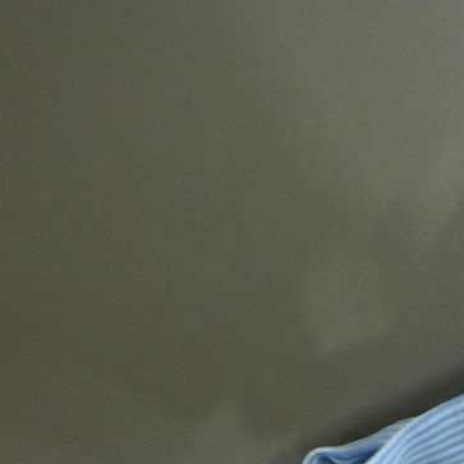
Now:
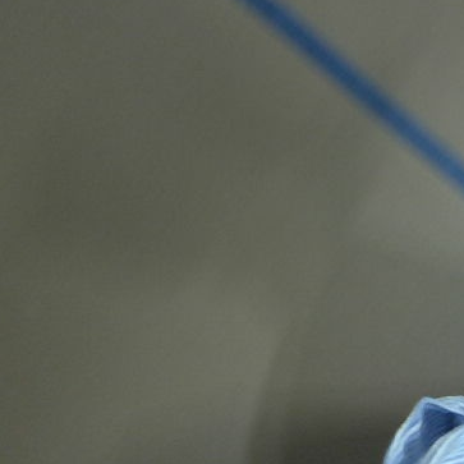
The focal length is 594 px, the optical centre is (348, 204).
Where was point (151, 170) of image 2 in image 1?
out of view
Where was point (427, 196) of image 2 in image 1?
out of view
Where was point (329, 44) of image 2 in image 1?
out of view
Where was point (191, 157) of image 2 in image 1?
out of view
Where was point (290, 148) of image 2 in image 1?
out of view
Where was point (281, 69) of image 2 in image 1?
out of view
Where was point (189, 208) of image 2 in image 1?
out of view
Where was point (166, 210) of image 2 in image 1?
out of view
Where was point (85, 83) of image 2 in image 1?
out of view
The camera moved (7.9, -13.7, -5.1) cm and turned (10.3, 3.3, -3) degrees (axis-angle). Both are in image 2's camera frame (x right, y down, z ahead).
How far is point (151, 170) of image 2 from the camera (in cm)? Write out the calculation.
Match in image 1: out of view, so can't triangulate
Depth by eye ≈ 22.3 cm
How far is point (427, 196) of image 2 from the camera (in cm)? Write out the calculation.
Match in image 1: out of view, so can't triangulate
Depth by eye ≈ 24.7 cm
